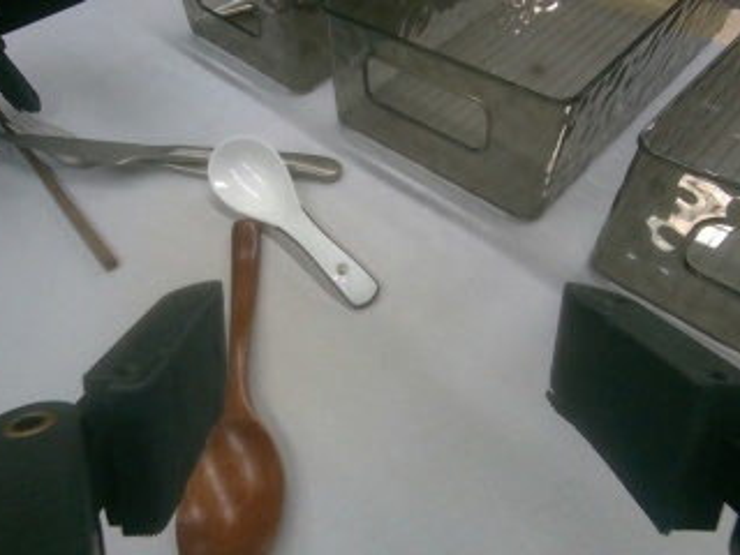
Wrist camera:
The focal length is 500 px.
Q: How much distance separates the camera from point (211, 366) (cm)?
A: Approximately 9.0 centimetres.
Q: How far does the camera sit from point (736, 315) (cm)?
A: Approximately 21.2 centimetres.
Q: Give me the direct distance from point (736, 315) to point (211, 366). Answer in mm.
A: Approximately 217 millimetres.
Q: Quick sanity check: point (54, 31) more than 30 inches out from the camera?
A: No.
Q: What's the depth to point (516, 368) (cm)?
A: Approximately 22.8 centimetres.
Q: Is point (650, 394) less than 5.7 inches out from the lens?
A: Yes.
